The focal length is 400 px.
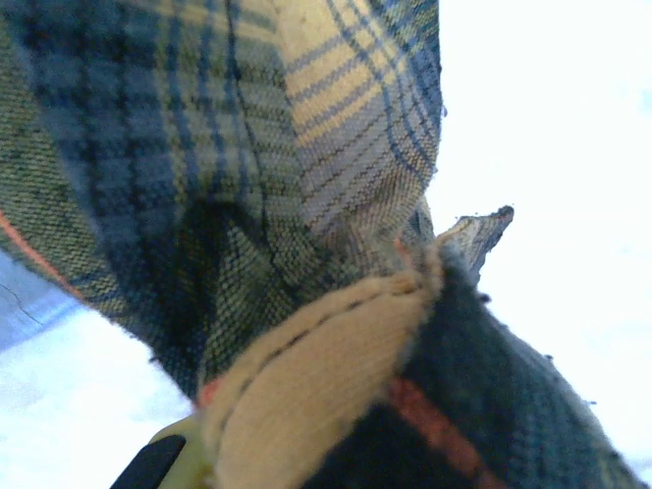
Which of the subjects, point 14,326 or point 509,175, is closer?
point 14,326

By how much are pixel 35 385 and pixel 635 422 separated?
0.501m

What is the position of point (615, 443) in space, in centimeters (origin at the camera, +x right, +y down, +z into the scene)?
(26.4, 17.4, 35.3)

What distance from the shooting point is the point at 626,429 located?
1.157ft

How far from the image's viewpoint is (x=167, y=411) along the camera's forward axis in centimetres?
30.9

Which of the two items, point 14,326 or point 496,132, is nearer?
point 14,326

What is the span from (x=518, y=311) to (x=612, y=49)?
24.7 cm

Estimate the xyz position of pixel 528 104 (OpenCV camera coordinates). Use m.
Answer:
(0.180, -0.124, 0.342)

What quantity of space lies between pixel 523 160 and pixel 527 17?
12.3cm

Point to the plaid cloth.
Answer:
[256,173]

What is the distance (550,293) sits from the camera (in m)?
0.344

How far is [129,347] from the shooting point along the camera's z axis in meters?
0.306

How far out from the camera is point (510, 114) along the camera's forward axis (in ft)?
1.116

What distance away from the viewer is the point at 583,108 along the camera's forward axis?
348 mm

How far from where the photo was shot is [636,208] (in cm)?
35.4

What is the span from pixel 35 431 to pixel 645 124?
56.6 centimetres

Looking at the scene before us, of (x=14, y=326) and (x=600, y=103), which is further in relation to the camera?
(x=600, y=103)

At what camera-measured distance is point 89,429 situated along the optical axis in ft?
0.994
